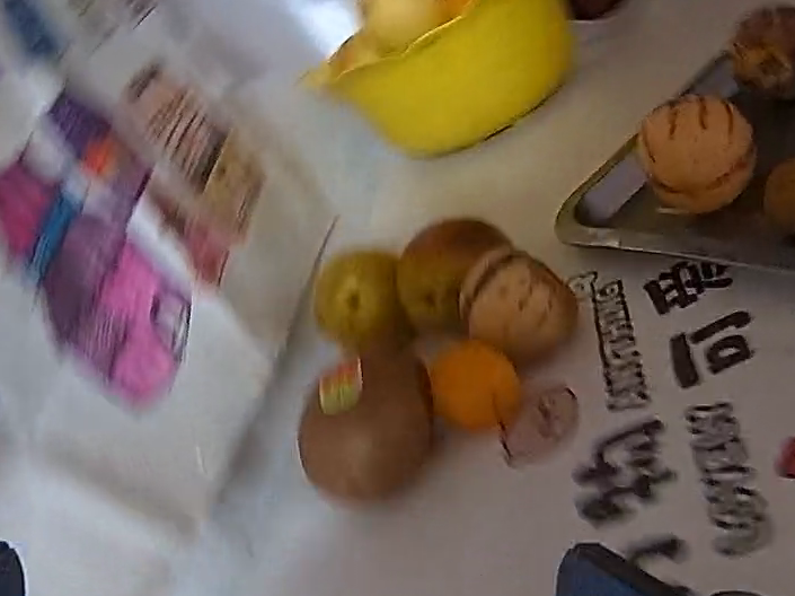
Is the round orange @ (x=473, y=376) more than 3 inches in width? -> No
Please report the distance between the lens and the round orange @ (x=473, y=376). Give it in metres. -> Close to 0.312 metres.
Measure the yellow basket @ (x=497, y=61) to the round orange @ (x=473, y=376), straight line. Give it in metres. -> Best guess: 0.296 metres.
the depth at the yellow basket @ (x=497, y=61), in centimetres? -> About 51.9 centimetres from the camera.
